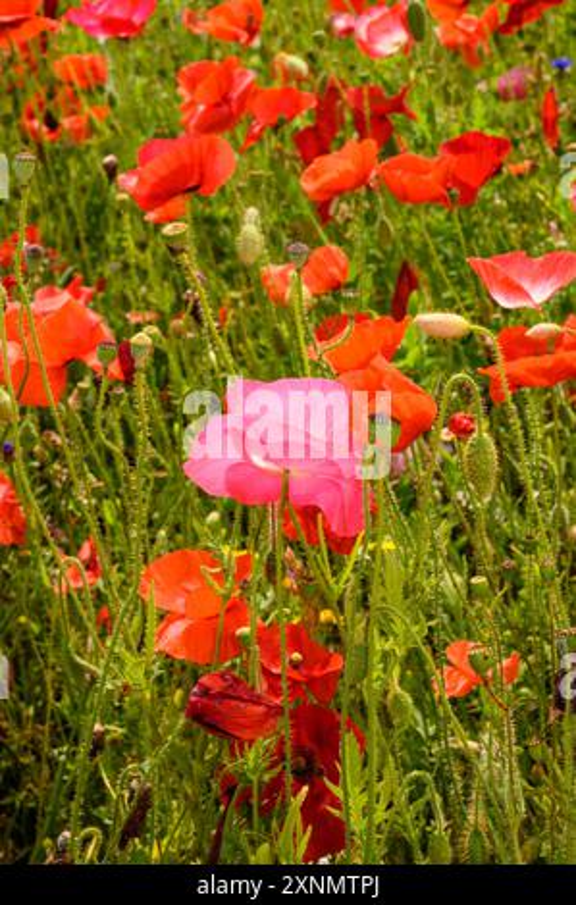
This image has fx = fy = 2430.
### Tell me the distance between the camera and the pink poppy flower at [284, 447]. Tell me briefly.
Depth: 88.9 centimetres.

### Say which is nearer to the lens: the surface at [70, 717] or the red poppy flower at [313, 776]. Tell me briefly.
The red poppy flower at [313, 776] is nearer the lens.

### What's the range from the camera to the surface at [247, 713]? Tell me briefly.
Depth: 94.5 centimetres.

### distance camera the poppy bud at [232, 707]
Tell me briefly.
It's about 94.2 centimetres away.

